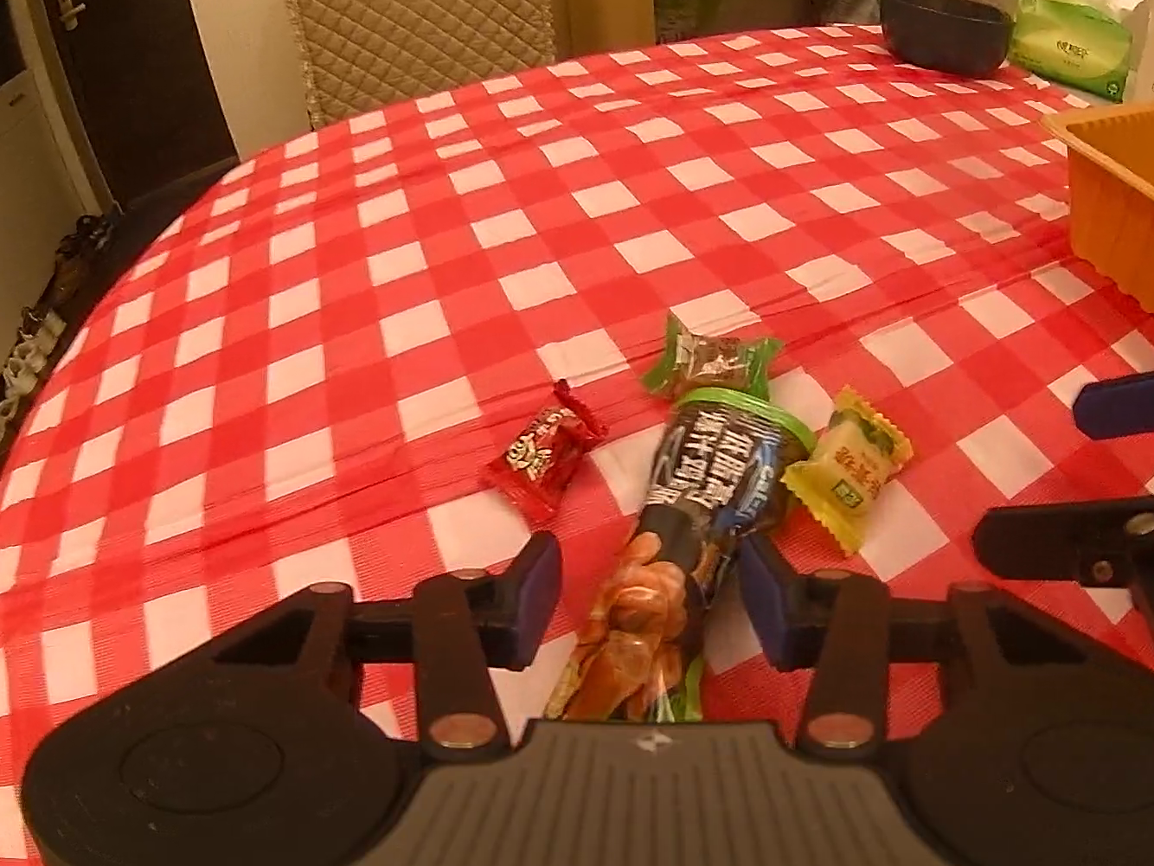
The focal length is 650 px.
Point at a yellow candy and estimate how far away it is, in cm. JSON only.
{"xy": [848, 470], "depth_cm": 17.8}
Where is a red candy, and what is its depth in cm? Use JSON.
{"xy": [545, 452], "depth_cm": 18.6}
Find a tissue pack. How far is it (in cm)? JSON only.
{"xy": [1073, 41], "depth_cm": 46.6}
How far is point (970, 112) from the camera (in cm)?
40.1
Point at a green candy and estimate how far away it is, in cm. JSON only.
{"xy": [714, 362], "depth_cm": 21.1}
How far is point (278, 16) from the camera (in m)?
0.895
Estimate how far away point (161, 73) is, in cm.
184.6
